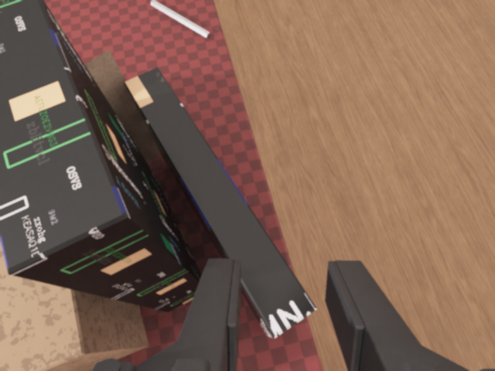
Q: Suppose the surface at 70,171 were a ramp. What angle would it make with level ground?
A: 0 deg
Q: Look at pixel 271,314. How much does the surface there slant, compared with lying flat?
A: 0 deg
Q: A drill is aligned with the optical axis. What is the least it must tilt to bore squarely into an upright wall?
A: 66 deg
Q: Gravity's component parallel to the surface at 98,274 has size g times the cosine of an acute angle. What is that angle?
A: 0 deg
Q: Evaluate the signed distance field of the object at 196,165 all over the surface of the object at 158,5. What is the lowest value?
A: 10.4cm
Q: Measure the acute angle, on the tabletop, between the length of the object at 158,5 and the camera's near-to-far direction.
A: 49 deg
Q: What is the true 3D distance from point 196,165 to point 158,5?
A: 21.9cm
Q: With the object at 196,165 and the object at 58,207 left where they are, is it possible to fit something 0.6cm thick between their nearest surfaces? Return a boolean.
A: True
